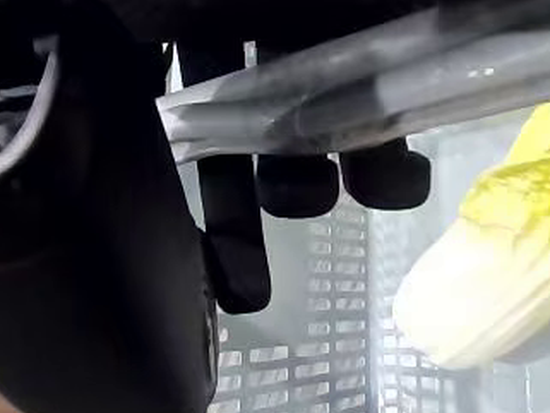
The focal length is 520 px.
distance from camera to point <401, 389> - 351 mm.
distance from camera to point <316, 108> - 85 mm.
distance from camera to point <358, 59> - 76 mm.
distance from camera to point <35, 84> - 61 mm.
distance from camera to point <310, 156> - 132 mm.
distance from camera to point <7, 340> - 66 mm.
